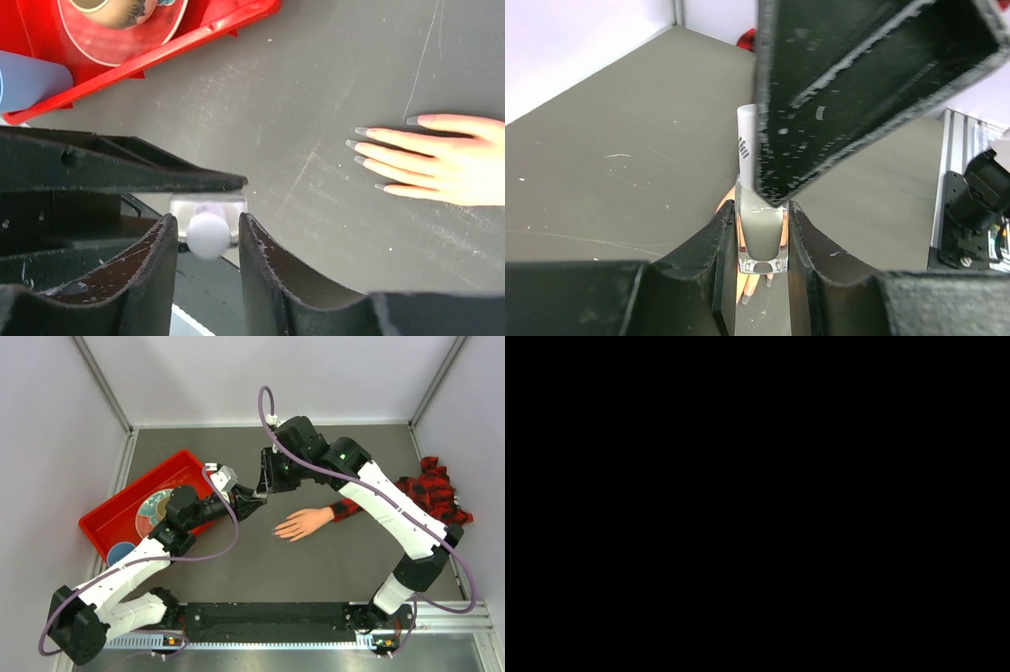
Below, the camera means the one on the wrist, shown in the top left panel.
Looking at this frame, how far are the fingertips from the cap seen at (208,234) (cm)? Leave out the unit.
0.7

